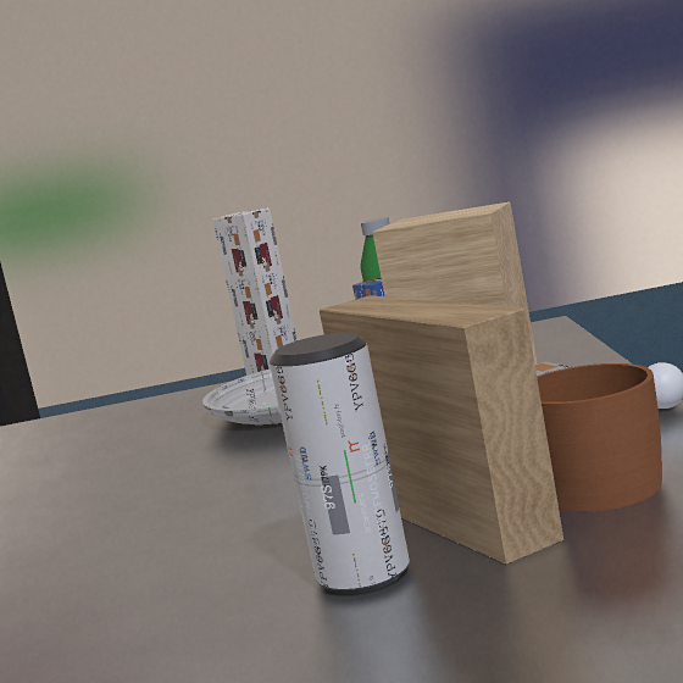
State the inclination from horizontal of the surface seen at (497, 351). 90 degrees
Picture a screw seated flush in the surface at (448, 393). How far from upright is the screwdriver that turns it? 90 degrees
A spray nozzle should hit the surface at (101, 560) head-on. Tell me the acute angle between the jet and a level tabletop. 90 degrees
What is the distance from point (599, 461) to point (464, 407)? 10 cm
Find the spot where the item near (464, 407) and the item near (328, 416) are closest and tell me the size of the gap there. 3 cm
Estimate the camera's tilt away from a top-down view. 79 degrees
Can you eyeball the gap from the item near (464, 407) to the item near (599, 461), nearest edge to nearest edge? 2 cm
